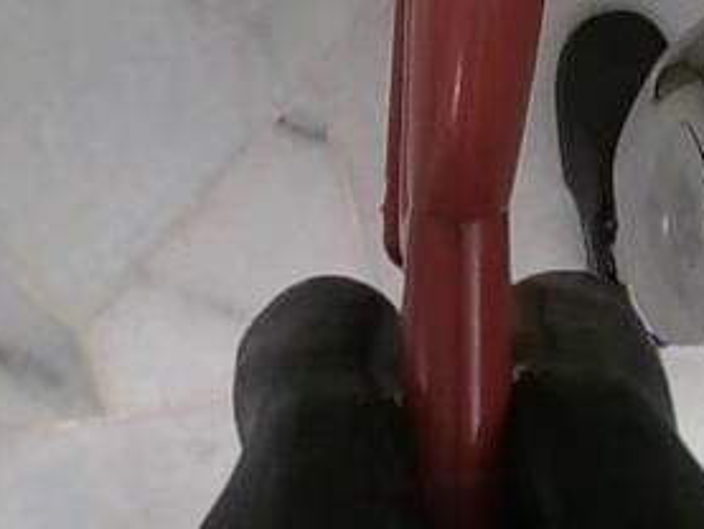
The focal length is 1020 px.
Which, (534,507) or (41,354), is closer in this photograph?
(534,507)

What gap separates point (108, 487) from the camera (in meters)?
0.677

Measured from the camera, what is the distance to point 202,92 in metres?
0.609

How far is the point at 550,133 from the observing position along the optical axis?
592mm

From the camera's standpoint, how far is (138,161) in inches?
24.58

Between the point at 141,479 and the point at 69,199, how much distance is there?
188 mm

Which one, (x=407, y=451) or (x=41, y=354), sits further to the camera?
(x=41, y=354)

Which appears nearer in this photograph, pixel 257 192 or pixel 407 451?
pixel 407 451

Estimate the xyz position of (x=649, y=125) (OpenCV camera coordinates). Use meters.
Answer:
(0.096, -0.044, 0.330)

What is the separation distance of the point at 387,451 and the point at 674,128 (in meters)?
0.251

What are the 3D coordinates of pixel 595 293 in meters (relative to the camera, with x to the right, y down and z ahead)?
(0.021, 0.003, 0.088)

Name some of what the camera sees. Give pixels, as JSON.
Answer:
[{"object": "red hanger", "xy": [468, 181]}]

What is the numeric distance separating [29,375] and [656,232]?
46.5 cm

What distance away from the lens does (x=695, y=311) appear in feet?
0.970

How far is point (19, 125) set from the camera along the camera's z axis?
2.059 feet

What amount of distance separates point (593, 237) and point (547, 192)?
38 mm

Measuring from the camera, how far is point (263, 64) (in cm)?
60.1

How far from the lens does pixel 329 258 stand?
24.59 inches
